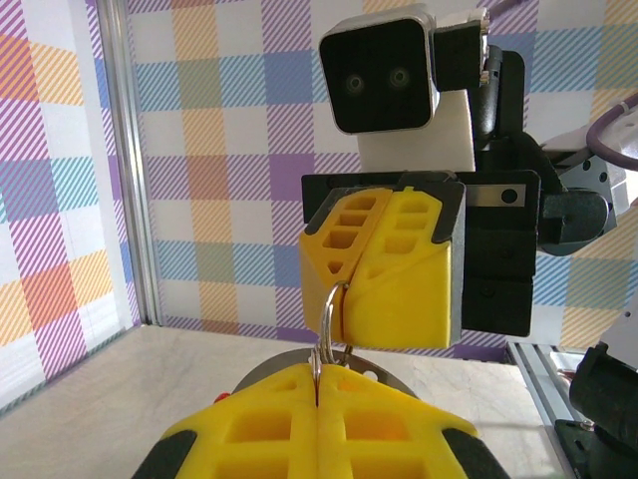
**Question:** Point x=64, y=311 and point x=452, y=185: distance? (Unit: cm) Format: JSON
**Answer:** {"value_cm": 73.2}

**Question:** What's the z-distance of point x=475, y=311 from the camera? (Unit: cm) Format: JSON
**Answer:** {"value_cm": 16.5}

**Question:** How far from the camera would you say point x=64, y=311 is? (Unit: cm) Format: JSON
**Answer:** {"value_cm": 67.3}

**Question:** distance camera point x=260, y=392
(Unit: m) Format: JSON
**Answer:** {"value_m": 0.077}

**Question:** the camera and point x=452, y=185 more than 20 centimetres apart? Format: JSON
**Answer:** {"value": false}

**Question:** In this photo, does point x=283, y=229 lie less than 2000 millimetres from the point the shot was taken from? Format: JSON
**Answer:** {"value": true}

